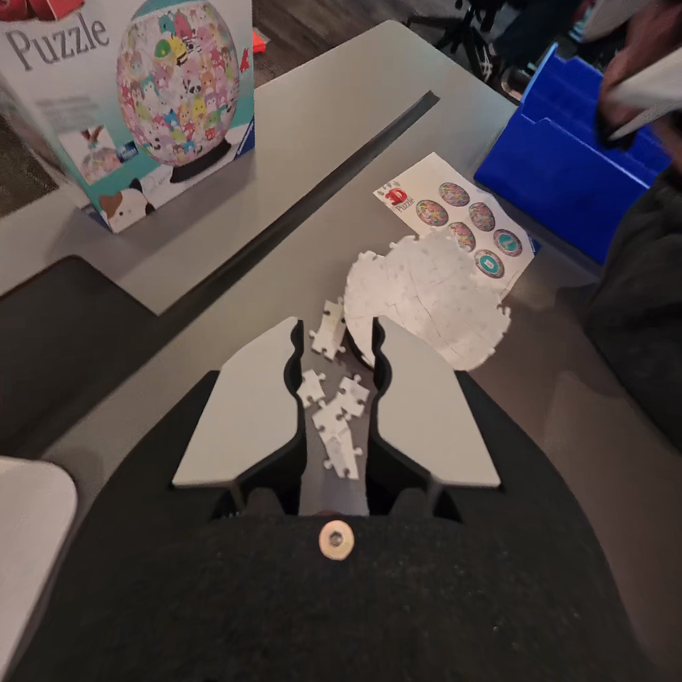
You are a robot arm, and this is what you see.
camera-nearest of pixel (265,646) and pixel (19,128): Pixel (265,646)
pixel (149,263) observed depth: 0.263 m
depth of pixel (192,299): 0.261 m
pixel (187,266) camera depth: 0.271 m
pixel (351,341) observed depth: 0.282 m
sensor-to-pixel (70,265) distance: 0.246 m
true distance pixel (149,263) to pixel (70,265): 0.059 m
